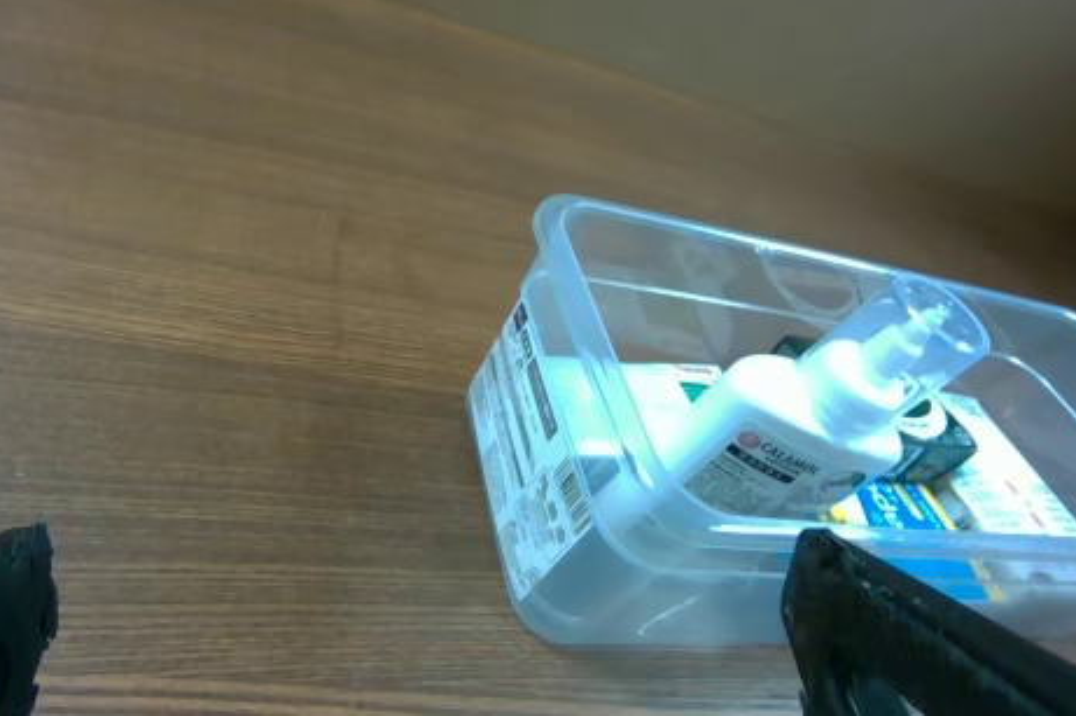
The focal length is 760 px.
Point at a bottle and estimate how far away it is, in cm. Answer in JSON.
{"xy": [787, 432], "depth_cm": 22.5}
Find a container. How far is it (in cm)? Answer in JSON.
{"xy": [652, 288], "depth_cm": 30.3}
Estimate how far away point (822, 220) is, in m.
0.593
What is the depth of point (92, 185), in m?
0.335
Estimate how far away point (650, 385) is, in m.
0.319
